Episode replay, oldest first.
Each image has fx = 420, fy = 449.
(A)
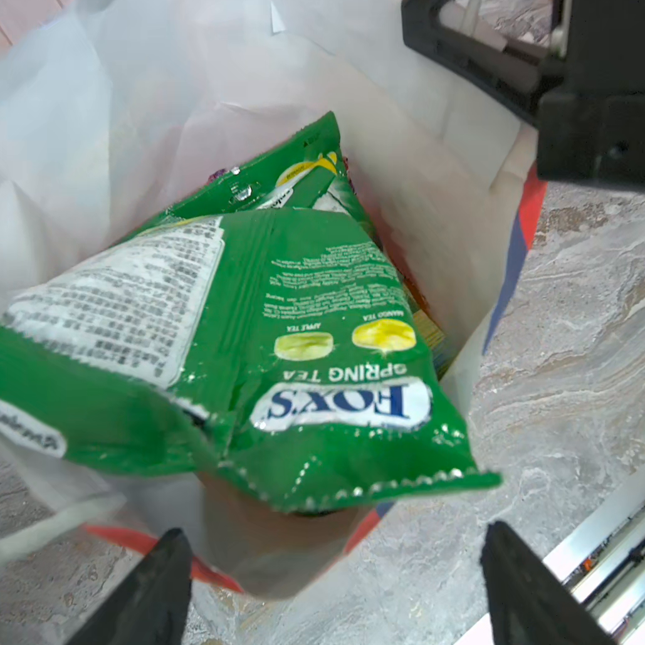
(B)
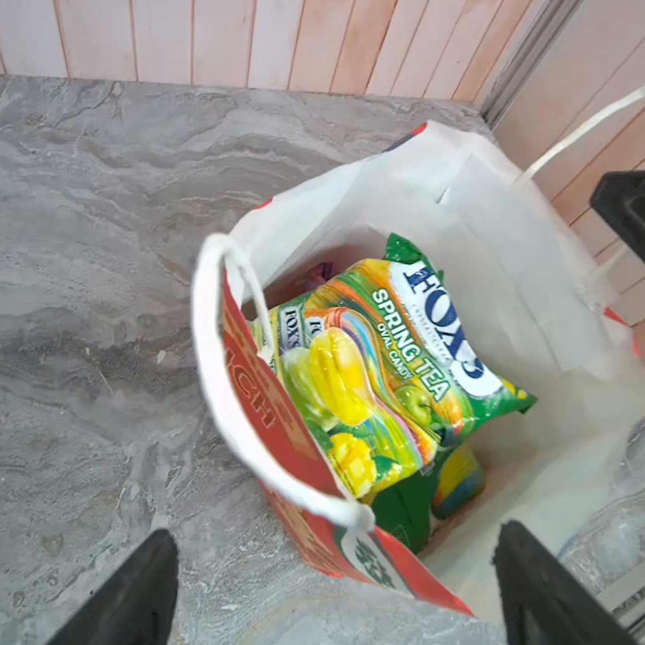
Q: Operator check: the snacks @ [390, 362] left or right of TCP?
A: Right.
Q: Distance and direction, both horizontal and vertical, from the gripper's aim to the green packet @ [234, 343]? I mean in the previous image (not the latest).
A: 3 cm left, 3 cm up.
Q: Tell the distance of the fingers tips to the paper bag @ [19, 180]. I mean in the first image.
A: 17 cm.
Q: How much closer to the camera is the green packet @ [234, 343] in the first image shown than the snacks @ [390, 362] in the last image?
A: 12 cm.
